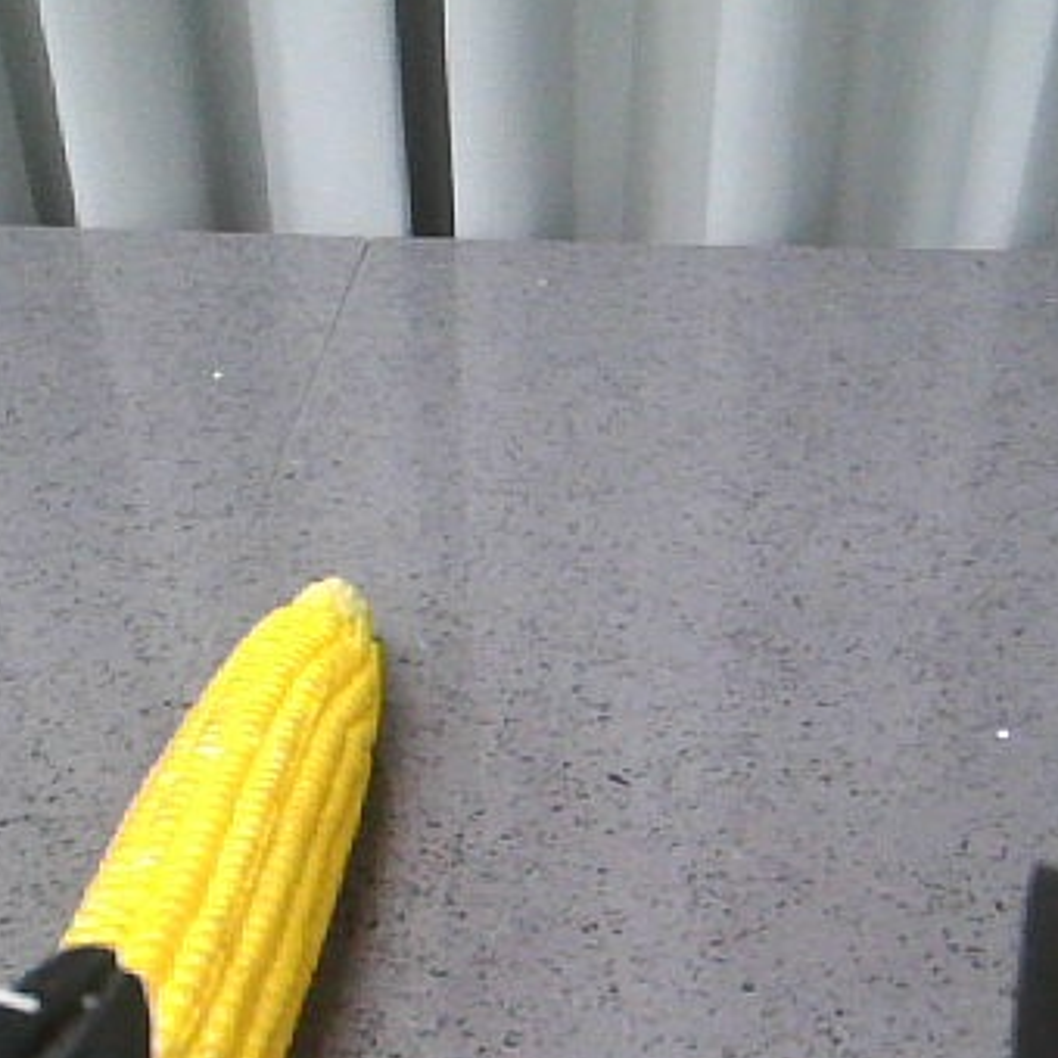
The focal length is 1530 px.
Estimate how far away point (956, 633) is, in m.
0.455
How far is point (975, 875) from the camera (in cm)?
37.5
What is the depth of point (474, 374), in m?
0.591
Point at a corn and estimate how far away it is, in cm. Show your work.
Position in the image: (210, 900)
Edges: (116, 838), (332, 908)
Span in the image = sqrt((332 - 116)^2 + (908 - 838)^2) = 227 px
Real span ≈ 4.8 cm
Depth = focal length * real span / span in the image = 1530 * 4.8 / 227 = 32.4 cm
